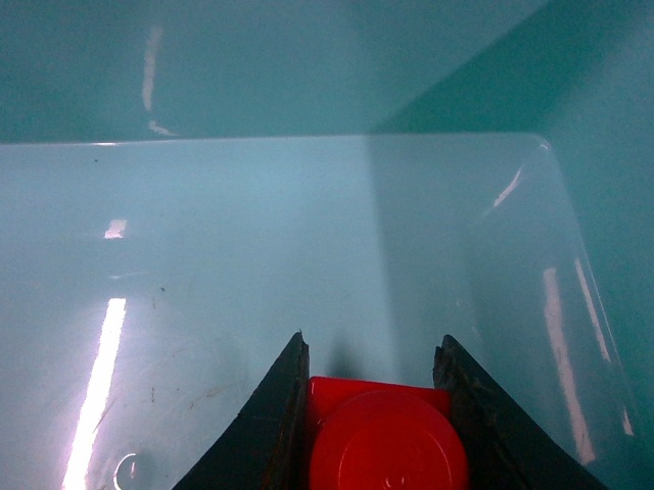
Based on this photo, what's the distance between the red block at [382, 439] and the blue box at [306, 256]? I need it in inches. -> ~3.0 in
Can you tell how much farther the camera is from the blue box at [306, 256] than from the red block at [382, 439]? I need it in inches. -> ~2.7 in
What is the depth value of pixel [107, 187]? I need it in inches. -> ~5.7 in
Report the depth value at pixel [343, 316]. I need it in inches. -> ~5.1 in
